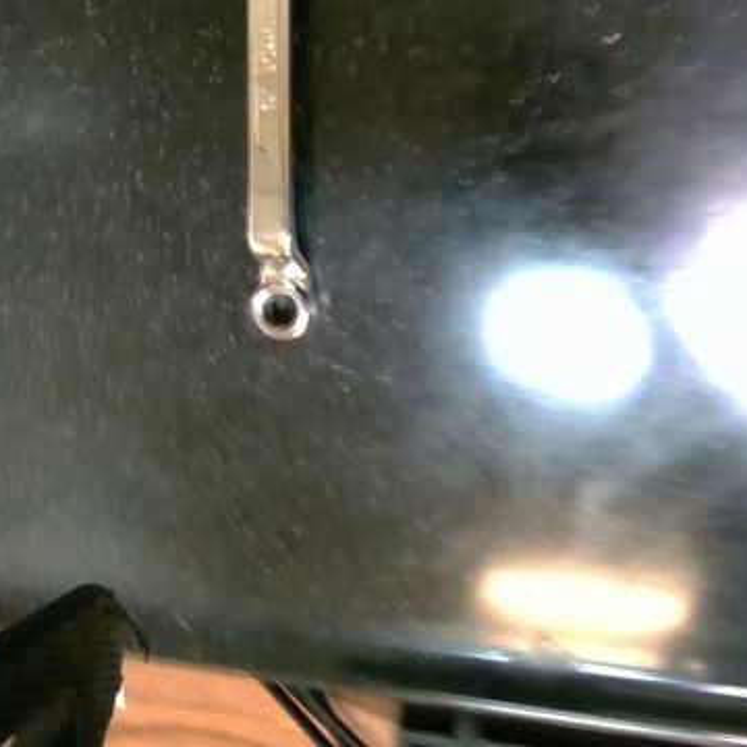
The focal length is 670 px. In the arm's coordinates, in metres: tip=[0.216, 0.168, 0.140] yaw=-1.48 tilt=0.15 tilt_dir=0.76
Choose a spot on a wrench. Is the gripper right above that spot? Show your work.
Wrench: at (270, 144)
Going straight down, the gripper lands at: (493, 346)
Gap right in the picture ≈ -0.070 m
Gap up in the picture ≈ 0.064 m
Picture right, in the arm's axes = (cos(yaw), sin(yaw)) = (cos(-1.48), sin(-1.48)) = (0.091, -0.996)
Picture up, in the arm's axes = (-sin(yaw), cos(yaw)) = (0.996, 0.091)
Move = gap right × picture right + gap up × picture up = -0.070 × (0.091, -0.996) + 0.064 × (0.996, 0.091) = (0.057, 0.076) m
Target = tip + move = (0.216, 0.168) + (0.057, 0.076) = (0.273, 0.244) m
Length of the move = √(0.057² + 0.076²) = 0.095 m
Lined up (within 0.02 m)? 0.095 ≥ 0.02, so no
